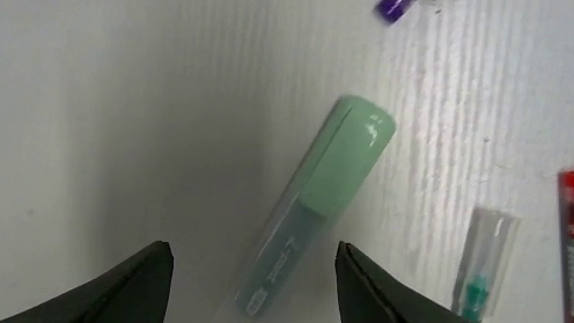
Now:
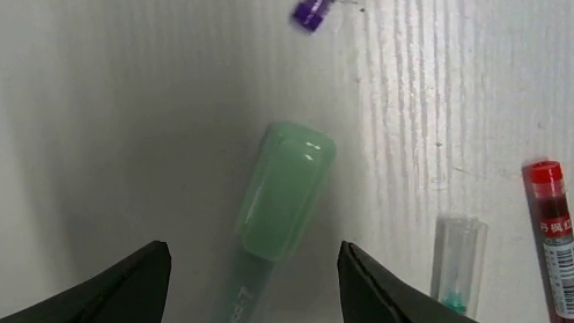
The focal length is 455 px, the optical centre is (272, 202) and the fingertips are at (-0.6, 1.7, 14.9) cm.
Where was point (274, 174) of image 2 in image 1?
[340, 138]
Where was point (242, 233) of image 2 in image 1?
[302, 186]
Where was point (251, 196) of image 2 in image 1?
[315, 157]
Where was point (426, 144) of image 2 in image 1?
[474, 138]
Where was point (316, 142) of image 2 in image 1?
[379, 117]
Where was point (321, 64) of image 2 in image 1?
[393, 53]
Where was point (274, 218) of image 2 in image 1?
[335, 175]
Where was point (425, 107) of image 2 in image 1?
[479, 104]
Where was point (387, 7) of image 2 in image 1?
[460, 12]
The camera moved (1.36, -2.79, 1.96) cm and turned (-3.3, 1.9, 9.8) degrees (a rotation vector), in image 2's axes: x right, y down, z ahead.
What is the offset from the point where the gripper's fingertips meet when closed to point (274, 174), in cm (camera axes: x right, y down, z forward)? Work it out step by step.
Match in image 1: (340, 138)
Lens distortion: small
Corrected for the turn = (340, 138) rotated by (3.3, -1.9, -9.8) degrees = (311, 102)
Disparity in y = 102 - 174 = -72 px
Pixels from centre = 102 - 202 = -100 px
Depth = (focal length * move down - pixels from centre * move ahead) / disparity = (455 * (-2.79) - (-100) * 1.96) / (-72) = (-1269.45 - (-196)) / (-72) = -1073.45 / (-72) = 14.9 cm
Right of the camera = (x - centre x) * depth / focal length = (274 - 272) * 14.9 / 455 = 0.1 cm
Down from the camera = (y - centre y) * depth / focal length = (174 - 202) * 14.9 / 455 = -0.9 cm
Offset = (right, down, depth) - fingertips = (0.1, -0.9, 14.9) - (-0.6, 1.7, 14.9) = (0.7, -2.6, 0.0) cm
Would closing now pinch that exact spot? no
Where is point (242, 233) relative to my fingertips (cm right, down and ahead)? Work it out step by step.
Match in image 1: (302, 186)
Lens distortion: small
Corrected for the turn = (302, 186) rotated by (3.3, -1.9, -9.8) degrees = (282, 156)
Disparity in y = 156 - 233 = -77 px
Pixels from centre = 156 - 202 = -46 px
Depth = (focal length * move down - pixels from centre * move ahead) / disparity = (455 * (-2.79) - (-46) * 1.96) / (-77) = (-1269.45 - (-90.16)) / (-77) = -1179.29 / (-77) = 15.3 cm
Right of the camera = (x - centre x) * depth / focal length = (242 - 272) * 15.3 / 455 = -1.0 cm
Down from the camera = (y - centre y) * depth / focal length = (233 - 202) * 15.3 / 455 = 1.0 cm
Offset = (right, down, depth) - fingertips = (-1.0, 1.0, 15.3) - (-0.6, 1.7, 14.9) = (-0.4, -0.7, 0.4) cm
Would closing now pinch that exact spot? maybe
